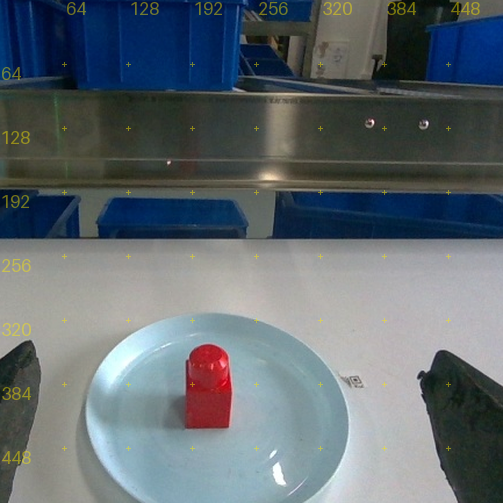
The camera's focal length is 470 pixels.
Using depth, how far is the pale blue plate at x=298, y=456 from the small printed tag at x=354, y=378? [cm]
about 9.8 centimetres
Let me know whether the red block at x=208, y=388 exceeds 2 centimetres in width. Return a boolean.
true
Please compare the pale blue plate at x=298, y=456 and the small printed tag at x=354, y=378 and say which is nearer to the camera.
the pale blue plate
